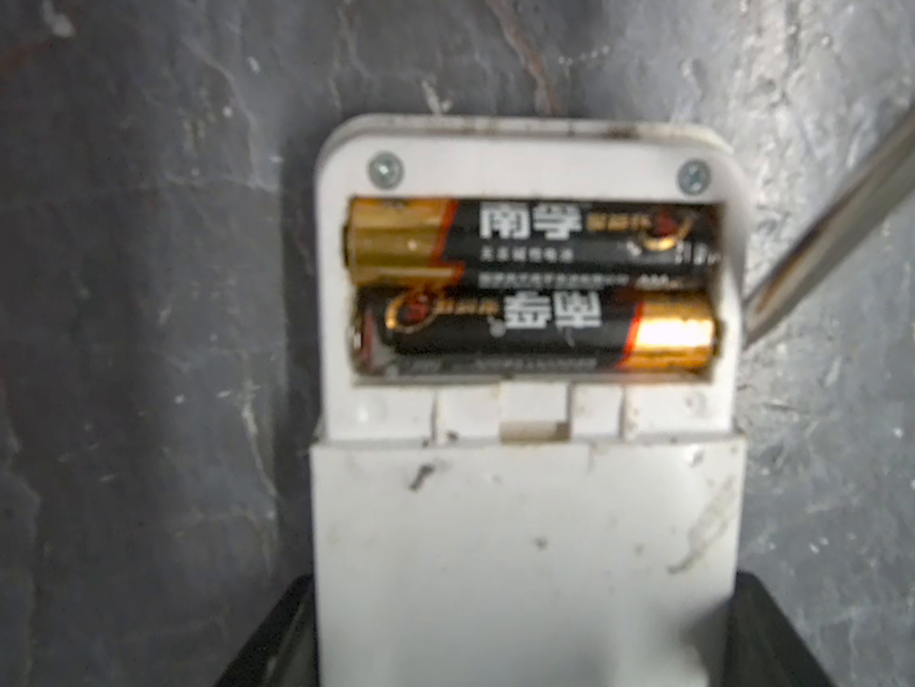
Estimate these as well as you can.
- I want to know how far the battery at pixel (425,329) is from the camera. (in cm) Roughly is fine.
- 7 centimetres
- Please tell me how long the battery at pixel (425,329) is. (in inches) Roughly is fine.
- 2 inches
